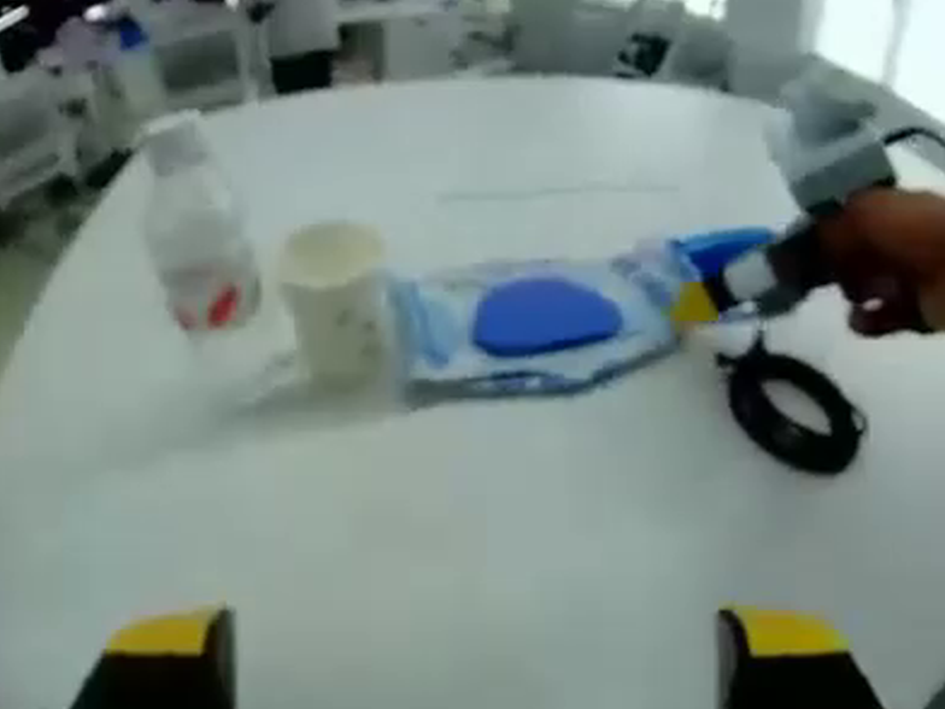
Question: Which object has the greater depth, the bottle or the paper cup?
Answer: the paper cup

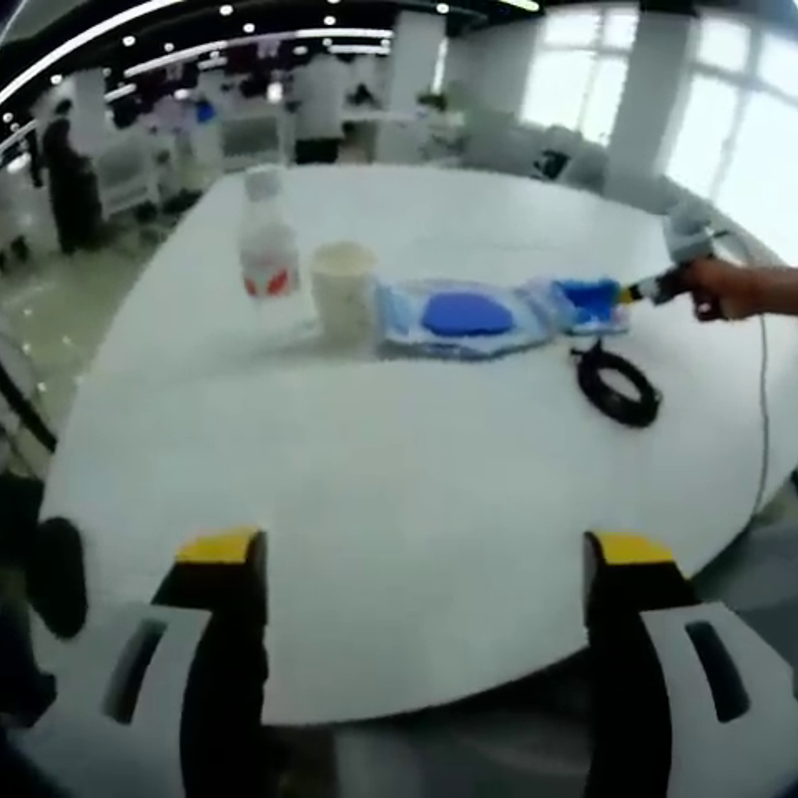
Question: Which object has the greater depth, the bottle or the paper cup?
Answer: the paper cup

